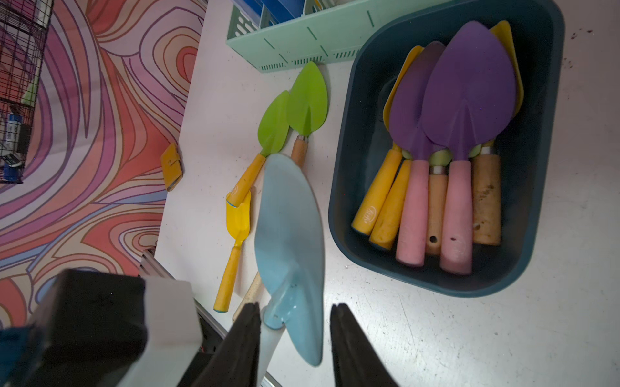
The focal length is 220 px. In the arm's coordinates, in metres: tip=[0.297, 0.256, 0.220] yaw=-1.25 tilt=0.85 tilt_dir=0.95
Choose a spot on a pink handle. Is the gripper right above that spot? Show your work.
Pink handle: pixel (455, 261)
Spot straight below the gripper: (311, 311)
Offset right in the image ≈ 0.060 m
Offset up in the image ≈ 0.013 m
Image right, in the arm's axes = (cos(yaw), sin(yaw)) = (cos(-1.25), sin(-1.25)) = (0.315, -0.949)
Image up, in the arm's axes = (-sin(yaw), cos(yaw)) = (0.949, 0.315)
Move = offset right × image right + offset up × image up = 0.060 × (0.315, -0.949) + 0.013 × (0.949, 0.315) = (0.031, -0.053) m
Target = tip + move = (0.297, 0.256) + (0.031, -0.053) = (0.328, 0.203) m
Length of the move = √(0.031² + (-0.053)²) = 0.061 m
Lined up (within 0.02 m)? 0.061 ≥ 0.02, so no
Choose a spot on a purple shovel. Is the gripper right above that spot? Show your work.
Purple shovel: pixel (408, 134)
Spot straight below the gripper: (311, 311)
Offset right in the image ≈ 0.029 m
Offset up in the image ≈ 0.138 m
Image right, in the arm's axes = (cos(yaw), sin(yaw)) = (cos(-1.25), sin(-1.25)) = (0.315, -0.949)
Image up, in the arm's axes = (-sin(yaw), cos(yaw)) = (0.949, 0.315)
Move = offset right × image right + offset up × image up = 0.029 × (0.315, -0.949) + 0.138 × (0.949, 0.315) = (0.140, 0.016) m
Target = tip + move = (0.297, 0.256) + (0.140, 0.016) = (0.437, 0.272) m
Length of the move = √(0.140² + 0.016²) = 0.141 m
Lined up (within 0.02 m)? 0.141 ≥ 0.02, so no
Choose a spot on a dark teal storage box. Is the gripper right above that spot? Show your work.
Dark teal storage box: pixel (534, 16)
Spot straight below the gripper: (311, 311)
Offset right in the image ≈ 0.132 m
Offset up in the image ≈ 0.200 m
Image right, in the arm's axes = (cos(yaw), sin(yaw)) = (cos(-1.25), sin(-1.25)) = (0.315, -0.949)
Image up, in the arm's axes = (-sin(yaw), cos(yaw)) = (0.949, 0.315)
Move = offset right × image right + offset up × image up = 0.132 × (0.315, -0.949) + 0.200 × (0.949, 0.315) = (0.231, -0.062) m
Target = tip + move = (0.297, 0.256) + (0.231, -0.062) = (0.528, 0.194) m
Length of the move = √(0.231² + (-0.062)²) = 0.239 m
Lined up (within 0.02 m)? 0.239 ≥ 0.02, so no
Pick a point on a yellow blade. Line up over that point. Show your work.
Yellow blade: pixel (237, 214)
Spot straight below the gripper: (311, 311)
Offset right in the image ≈ -0.274 m
Offset up in the image ≈ 0.070 m
Image right, in the arm's axes = (cos(yaw), sin(yaw)) = (cos(-1.25), sin(-1.25)) = (0.315, -0.949)
Image up, in the arm's axes = (-sin(yaw), cos(yaw)) = (0.949, 0.315)
Move = offset right × image right + offset up × image up = -0.274 × (0.315, -0.949) + 0.070 × (0.949, 0.315) = (-0.020, 0.282) m
Target = tip + move = (0.297, 0.256) + (-0.020, 0.282) = (0.277, 0.538) m
Length of the move = √((-0.020)² + 0.282²) = 0.283 m
Already lined up (within 0.02 m)? 0.283 ≥ 0.02, so no
